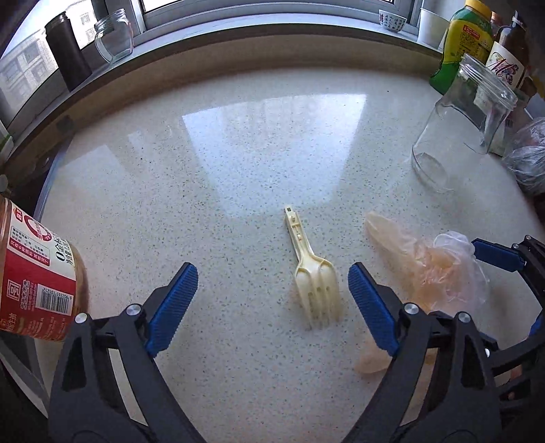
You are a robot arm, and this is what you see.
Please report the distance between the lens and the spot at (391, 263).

12.7 cm

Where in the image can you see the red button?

red button not visible

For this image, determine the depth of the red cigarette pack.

not visible

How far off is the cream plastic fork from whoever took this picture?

11.1 cm

